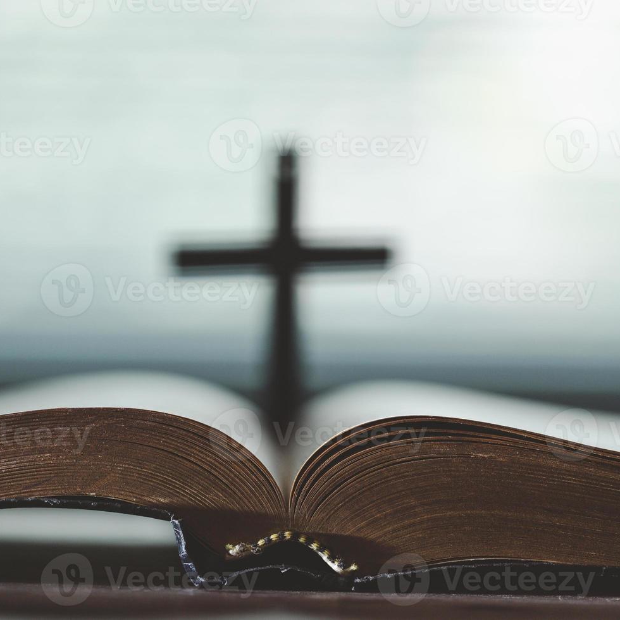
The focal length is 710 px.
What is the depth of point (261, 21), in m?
0.342
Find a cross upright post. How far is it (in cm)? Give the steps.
Pixel: (285, 275)
Endpoints: (281, 154), (281, 420)
Apparent size = 420 − 154 = 266 px
Physical size ≈ 12.5 cm
Depth = focal length × physical size / apparent size = 710 × 12.5 / 266 = 33.4 cm
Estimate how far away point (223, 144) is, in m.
0.338
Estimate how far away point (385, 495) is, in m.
0.312
